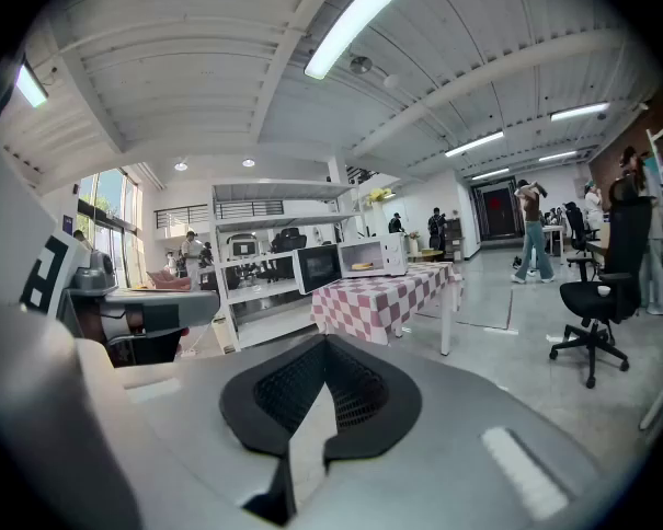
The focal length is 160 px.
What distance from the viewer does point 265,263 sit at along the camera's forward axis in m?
2.94

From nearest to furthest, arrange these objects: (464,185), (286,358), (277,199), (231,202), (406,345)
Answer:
1. (286,358)
2. (406,345)
3. (231,202)
4. (277,199)
5. (464,185)

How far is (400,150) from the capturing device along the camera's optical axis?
2.98 m

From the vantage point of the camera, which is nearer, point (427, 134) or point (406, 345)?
point (406, 345)

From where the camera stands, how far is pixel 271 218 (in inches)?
64.80

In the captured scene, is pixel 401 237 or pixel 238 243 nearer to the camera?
pixel 401 237

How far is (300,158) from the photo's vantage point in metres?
2.46

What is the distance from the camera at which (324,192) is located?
7.673 ft

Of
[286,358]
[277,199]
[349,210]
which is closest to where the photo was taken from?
[286,358]

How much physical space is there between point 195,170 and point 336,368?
14.229 feet

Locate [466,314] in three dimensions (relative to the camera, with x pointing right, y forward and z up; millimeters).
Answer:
(1568, 1600, -598)

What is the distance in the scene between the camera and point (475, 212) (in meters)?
4.73

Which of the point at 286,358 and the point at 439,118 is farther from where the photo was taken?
the point at 439,118

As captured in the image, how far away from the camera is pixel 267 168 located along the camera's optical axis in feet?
10.85

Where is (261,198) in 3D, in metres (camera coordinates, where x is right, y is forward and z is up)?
(-0.988, 2.123, 0.928)

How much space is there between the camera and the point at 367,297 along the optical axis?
69.2 cm

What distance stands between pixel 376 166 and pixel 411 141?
0.94 m

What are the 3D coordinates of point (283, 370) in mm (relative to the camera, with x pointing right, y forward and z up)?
(-23, 72, -51)

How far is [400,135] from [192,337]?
492.1cm

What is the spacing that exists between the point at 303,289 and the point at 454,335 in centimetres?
153.2

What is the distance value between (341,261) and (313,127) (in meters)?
2.34

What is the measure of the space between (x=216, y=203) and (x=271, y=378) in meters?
2.41

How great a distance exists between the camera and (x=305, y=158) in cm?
249.8
